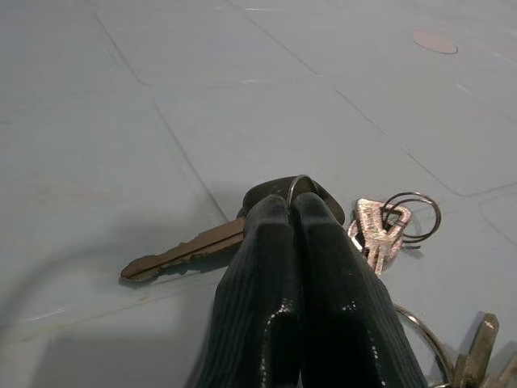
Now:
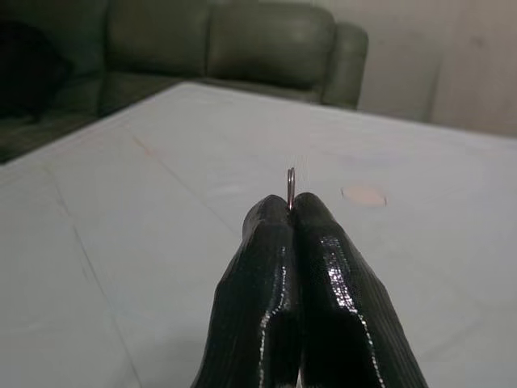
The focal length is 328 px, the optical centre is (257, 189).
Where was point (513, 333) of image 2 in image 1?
out of view
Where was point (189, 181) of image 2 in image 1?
out of view
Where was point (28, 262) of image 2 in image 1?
[46, 42]
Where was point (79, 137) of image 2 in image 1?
out of view
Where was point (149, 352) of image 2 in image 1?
[208, 148]
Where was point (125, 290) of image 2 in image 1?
[170, 87]
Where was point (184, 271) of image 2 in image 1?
[240, 79]
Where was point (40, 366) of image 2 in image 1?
[78, 142]
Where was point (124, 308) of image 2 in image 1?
[172, 103]
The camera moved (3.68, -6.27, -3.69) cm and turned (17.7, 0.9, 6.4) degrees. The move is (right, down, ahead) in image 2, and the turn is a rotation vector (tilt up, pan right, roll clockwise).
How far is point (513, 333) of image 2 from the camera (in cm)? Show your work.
Same point in image 1: out of view, so can't triangulate
Depth by eye ~ 22.3 cm
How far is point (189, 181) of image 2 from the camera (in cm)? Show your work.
Same point in image 1: out of view, so can't triangulate
Depth by eye ~ 36.5 cm
